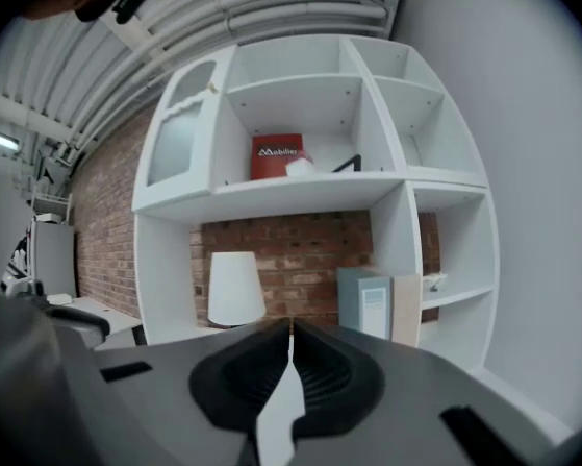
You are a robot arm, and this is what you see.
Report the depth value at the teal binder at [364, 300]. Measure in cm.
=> ~24.3 cm
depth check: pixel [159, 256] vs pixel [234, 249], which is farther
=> pixel [234, 249]
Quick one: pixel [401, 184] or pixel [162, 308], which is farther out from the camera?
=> pixel [162, 308]
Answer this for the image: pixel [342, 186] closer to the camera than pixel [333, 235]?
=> yes
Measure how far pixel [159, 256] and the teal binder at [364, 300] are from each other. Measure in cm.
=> ~59.4 cm
